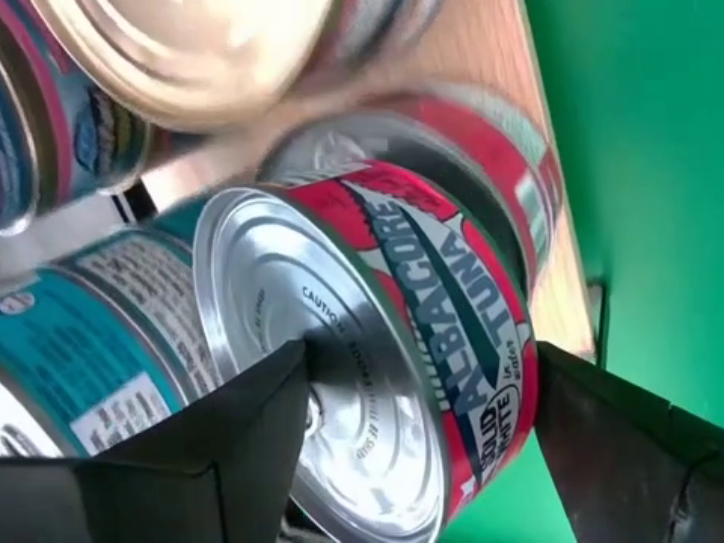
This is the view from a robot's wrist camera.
Input: Now determine: pixel column 24, row 41 or the red-labelled tin near column 451, row 302, which is farther from the camera?
Output: pixel column 24, row 41
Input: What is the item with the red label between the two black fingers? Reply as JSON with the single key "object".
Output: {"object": "can of albacore tuna"}
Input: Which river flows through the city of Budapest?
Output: The Danube
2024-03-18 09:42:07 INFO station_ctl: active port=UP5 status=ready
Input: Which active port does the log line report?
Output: The active port is UP5.
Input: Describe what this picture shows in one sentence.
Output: A gripper with black fingers is around a red-labelled can of albacore tuna, with other cans around it and a green area to the right.
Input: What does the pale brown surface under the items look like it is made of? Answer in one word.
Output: Wood
Input: How much distance separates the camera from the silver lid near column 331, row 408 in m?
Output: 0.104 m
Input: Where along the depth axis is pixel column 570, row 477, counting from the camera in m?
Output: 0.083 m
Input: Guess how far the round side wall near column 506, row 355 is from the lens. In m, please.
Output: 0.091 m
